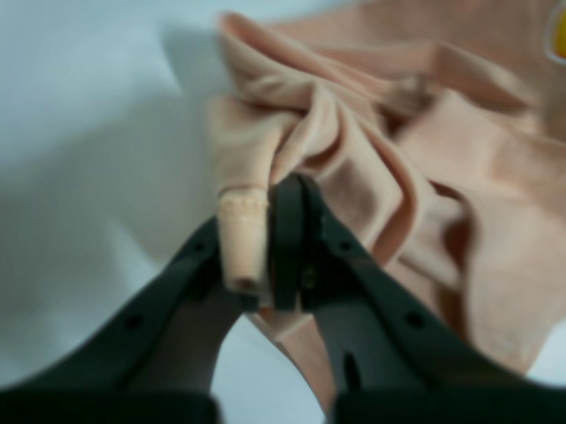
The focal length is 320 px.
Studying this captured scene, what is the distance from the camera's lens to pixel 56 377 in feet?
0.17

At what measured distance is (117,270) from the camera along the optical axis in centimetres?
17.8

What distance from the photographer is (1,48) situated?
20.2 centimetres

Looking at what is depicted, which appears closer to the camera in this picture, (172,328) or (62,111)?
(172,328)

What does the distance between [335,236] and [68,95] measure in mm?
207

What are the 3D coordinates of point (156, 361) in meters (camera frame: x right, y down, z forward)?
(-0.023, 0.027, 0.057)

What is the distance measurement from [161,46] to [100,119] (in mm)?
76

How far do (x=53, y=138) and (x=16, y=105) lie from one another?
0.03 meters

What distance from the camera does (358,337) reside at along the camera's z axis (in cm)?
7.4

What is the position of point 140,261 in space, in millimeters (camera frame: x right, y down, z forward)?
(-82, 29, 183)

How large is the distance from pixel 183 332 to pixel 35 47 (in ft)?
0.79

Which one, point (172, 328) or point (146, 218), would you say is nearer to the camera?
point (172, 328)

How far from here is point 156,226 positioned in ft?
0.63

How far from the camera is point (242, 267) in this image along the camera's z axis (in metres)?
0.09

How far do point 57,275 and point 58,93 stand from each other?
117mm

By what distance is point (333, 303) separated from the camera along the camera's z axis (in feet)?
0.29

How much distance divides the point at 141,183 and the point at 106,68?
0.293 ft

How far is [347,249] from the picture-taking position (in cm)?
8.9

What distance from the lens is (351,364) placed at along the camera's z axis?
79mm

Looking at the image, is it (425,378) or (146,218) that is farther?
(146,218)

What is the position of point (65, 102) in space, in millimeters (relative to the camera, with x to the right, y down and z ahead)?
(-139, -70, 202)
